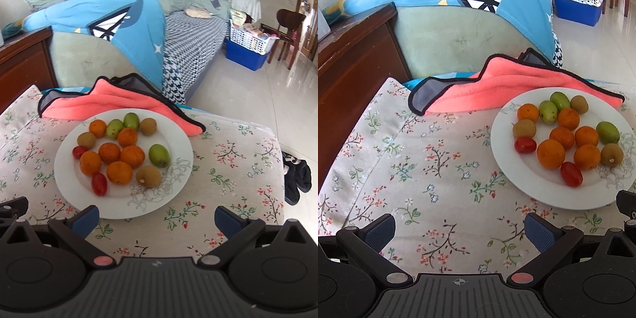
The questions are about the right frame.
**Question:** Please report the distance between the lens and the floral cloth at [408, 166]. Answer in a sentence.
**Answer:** The camera is 28.3 cm from the floral cloth at [408, 166].

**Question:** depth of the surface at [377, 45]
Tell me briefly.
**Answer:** 32.7 cm or so.

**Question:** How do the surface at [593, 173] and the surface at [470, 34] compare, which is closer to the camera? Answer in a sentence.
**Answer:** That would be the surface at [593, 173].

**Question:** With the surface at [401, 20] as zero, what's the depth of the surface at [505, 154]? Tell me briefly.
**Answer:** -9.4 cm.

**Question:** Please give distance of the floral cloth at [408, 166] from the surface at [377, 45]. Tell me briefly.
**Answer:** Best guess: 24.7 cm.

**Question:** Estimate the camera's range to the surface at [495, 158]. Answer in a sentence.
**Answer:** The depth is 25.2 cm.

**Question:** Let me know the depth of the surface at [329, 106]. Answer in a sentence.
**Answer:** The camera is 25.5 cm from the surface at [329, 106].

